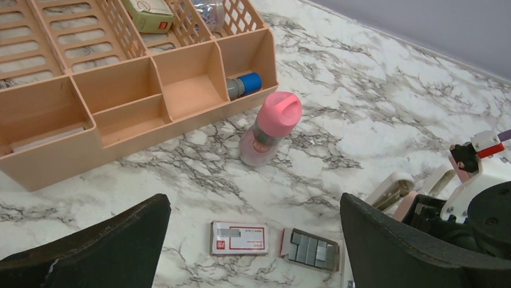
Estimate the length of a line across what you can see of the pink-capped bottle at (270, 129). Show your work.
Actual span: about 3.5 cm
Edge pixels: (256, 120), (283, 137)
Apparent span = sqrt((283 - 256)^2 + (137 - 120)^2) = 32 px
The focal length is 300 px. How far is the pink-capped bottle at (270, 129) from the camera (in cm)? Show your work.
Distance from the camera = focal length * actual span / apparent span = 300 * 3.5 / 32 = 32.8 cm
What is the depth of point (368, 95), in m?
0.548
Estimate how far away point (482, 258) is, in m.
0.072
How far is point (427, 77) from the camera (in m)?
0.630
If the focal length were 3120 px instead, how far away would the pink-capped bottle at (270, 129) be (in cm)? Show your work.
Distance from the camera = focal length * actual span / apparent span = 3120 * 3.5 / 32 = 341.2 cm
